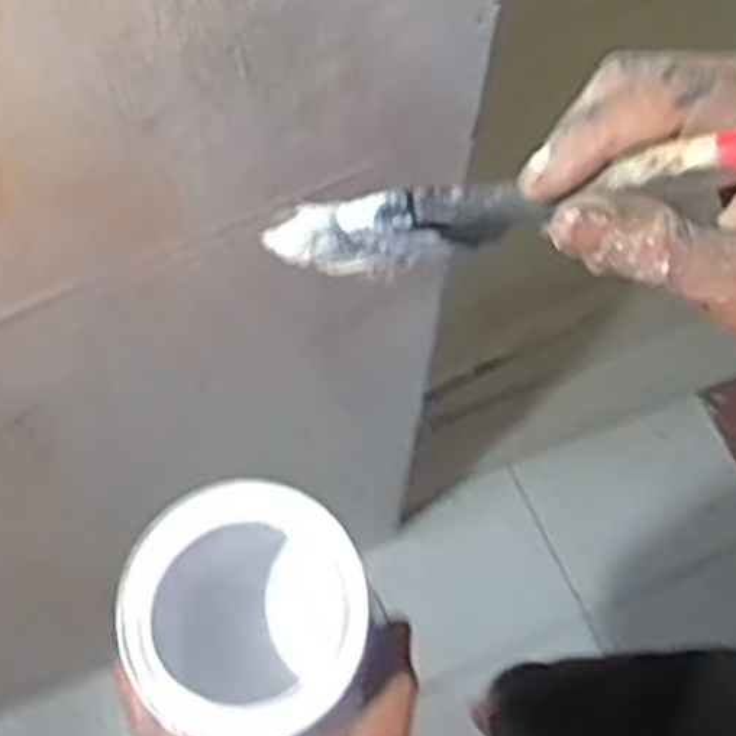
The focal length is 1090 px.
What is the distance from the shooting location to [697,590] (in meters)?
1.488

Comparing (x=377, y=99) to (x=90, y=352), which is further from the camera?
(x=90, y=352)

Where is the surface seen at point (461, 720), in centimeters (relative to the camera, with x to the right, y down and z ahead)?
(12.1, 45.7, 140.4)

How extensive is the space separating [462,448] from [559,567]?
209 millimetres

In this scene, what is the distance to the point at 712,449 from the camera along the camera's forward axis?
59.50 inches

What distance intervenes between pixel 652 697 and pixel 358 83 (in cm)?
56.6

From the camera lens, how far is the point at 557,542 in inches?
59.36

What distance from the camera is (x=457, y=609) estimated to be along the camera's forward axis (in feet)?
4.808

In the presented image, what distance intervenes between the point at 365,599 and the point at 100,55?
236mm

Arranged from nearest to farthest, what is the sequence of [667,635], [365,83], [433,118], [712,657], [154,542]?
[154,542] < [365,83] < [433,118] < [712,657] < [667,635]

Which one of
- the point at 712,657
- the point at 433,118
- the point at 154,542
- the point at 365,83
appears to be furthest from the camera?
the point at 712,657

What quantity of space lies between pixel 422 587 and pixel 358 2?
1.113m

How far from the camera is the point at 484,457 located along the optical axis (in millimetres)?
1519

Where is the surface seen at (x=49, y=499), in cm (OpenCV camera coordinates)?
(-23.2, 9.6, 78.2)

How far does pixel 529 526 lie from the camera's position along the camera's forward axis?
1509 millimetres

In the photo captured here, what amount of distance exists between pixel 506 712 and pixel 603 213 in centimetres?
74.7

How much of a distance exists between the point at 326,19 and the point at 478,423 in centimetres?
110.0

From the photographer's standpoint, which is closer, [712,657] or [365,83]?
[365,83]

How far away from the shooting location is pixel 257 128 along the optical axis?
48.7cm

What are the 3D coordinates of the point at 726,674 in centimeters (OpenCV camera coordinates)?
(26.1, 22.4, 80.0)

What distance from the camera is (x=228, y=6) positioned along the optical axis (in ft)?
1.342

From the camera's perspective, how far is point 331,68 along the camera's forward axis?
482 mm

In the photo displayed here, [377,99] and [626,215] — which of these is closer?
[626,215]
